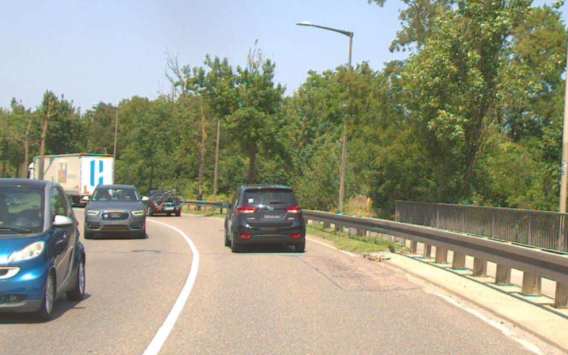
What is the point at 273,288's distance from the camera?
1380 cm

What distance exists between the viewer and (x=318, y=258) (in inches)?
798

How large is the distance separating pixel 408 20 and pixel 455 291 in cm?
2367

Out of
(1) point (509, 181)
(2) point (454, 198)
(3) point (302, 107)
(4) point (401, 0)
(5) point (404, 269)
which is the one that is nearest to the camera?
(5) point (404, 269)

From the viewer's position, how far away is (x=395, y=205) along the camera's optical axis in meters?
36.0

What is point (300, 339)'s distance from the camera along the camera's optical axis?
29.9ft

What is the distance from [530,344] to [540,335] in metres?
0.42

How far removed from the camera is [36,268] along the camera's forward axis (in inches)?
434

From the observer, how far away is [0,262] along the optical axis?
11.0 m

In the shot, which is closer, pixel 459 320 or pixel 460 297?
pixel 459 320

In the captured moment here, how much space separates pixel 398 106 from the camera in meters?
33.4

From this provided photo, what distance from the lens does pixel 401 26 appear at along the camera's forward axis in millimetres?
36072

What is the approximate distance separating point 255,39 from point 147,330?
39.6 m

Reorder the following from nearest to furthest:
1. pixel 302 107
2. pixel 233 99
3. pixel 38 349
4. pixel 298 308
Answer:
pixel 38 349, pixel 298 308, pixel 233 99, pixel 302 107

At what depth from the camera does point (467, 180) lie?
93.2 feet

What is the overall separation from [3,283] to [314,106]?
49670 mm

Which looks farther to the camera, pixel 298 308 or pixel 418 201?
pixel 418 201

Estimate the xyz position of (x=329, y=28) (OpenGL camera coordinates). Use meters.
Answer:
(2.14, 6.65, -43.39)

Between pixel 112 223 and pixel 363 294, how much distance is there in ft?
54.0

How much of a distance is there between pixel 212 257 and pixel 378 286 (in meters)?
6.72

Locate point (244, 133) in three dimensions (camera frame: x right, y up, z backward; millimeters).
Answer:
(-2019, 2187, -48598)

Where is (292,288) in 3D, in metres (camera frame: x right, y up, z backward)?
(0.13, -1.57, -13.82)

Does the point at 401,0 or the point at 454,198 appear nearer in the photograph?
the point at 454,198
